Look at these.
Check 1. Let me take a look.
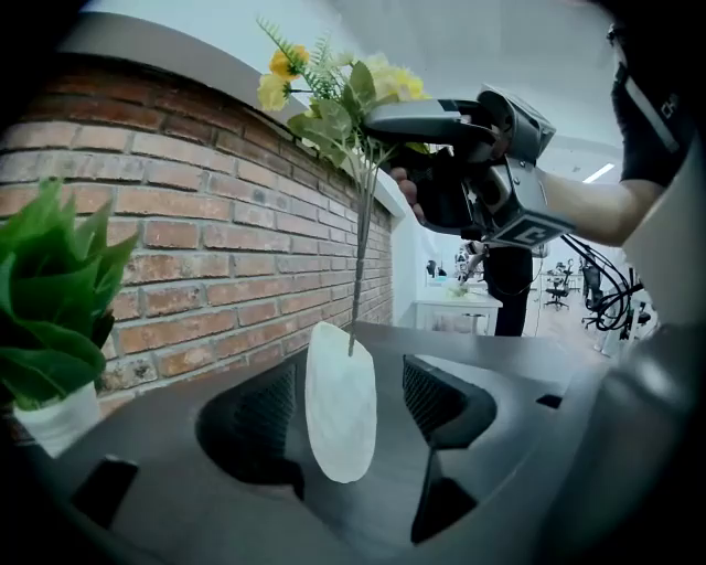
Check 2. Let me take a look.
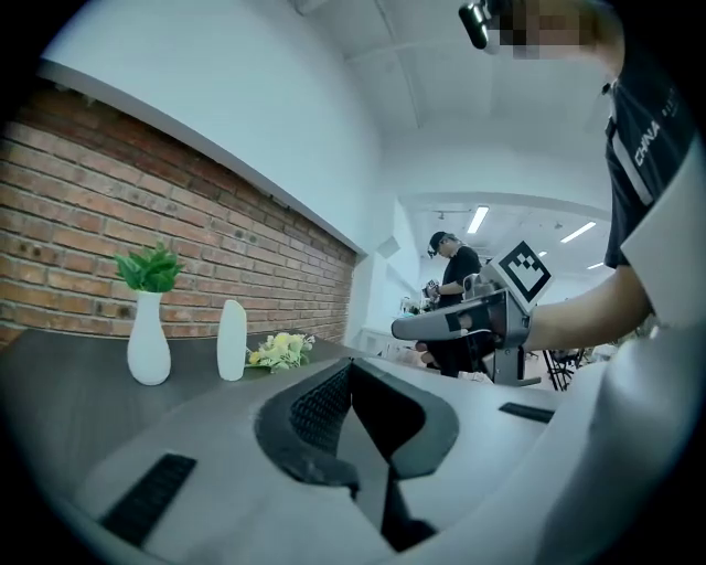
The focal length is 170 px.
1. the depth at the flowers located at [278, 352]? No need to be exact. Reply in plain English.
44 cm from the camera.
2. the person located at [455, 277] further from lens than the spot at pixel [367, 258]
no
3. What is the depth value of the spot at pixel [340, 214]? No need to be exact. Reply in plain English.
The depth is 108 cm.
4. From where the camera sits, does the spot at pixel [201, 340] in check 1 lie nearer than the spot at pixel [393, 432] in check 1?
no
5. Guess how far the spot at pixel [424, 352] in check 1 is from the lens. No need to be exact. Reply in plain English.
Roughly 45 cm.
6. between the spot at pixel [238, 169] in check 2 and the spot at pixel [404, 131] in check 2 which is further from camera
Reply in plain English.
The spot at pixel [404, 131] in check 2 is deeper.
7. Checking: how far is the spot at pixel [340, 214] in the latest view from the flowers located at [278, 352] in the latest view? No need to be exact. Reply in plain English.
I'd say 92 cm.
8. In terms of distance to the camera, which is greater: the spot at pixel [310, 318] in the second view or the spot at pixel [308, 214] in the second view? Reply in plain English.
The spot at pixel [310, 318] in the second view is further away.
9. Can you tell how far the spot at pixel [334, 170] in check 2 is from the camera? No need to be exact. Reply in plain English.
It's about 97 cm away.
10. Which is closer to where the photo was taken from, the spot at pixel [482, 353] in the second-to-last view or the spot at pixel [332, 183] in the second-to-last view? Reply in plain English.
Looks like the spot at pixel [482, 353] in the second-to-last view.
